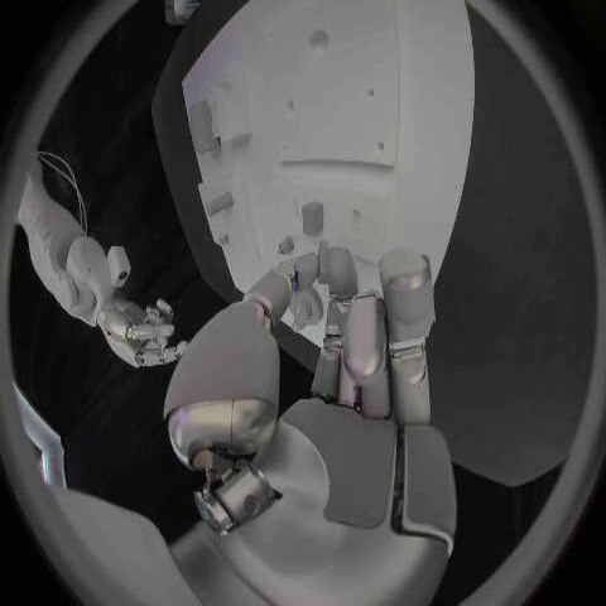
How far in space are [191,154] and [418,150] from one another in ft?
1.265

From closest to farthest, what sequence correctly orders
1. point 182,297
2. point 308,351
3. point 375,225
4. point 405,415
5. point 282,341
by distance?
point 405,415 < point 375,225 < point 308,351 < point 282,341 < point 182,297

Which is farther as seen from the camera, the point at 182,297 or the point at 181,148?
the point at 182,297

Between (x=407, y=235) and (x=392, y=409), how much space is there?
103mm

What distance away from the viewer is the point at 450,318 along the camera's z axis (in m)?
0.126

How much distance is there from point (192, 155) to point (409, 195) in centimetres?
37.8

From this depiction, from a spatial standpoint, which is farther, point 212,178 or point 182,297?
point 182,297

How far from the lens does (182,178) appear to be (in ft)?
1.074

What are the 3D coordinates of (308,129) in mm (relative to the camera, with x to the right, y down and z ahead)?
(3, -112, 110)

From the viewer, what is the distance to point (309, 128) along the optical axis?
10.9 centimetres

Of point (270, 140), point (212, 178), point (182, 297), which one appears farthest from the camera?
point (182, 297)

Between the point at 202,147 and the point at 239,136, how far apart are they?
7.2 cm

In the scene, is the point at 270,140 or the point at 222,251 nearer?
the point at 270,140

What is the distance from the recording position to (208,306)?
126.0 cm

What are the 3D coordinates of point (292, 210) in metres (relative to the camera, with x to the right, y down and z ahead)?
(-0.014, -0.077, 0.166)

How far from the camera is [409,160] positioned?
0.288 feet

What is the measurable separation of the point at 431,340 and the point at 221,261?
45.3 cm

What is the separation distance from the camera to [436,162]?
0.077 metres

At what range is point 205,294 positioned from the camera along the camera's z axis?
1.318 m

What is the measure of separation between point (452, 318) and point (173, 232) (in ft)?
4.827

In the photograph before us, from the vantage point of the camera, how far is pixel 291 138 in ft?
0.403

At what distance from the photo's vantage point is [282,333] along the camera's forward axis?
1.264 feet

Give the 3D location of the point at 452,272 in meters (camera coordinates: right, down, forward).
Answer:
(0.120, -0.021, 0.107)
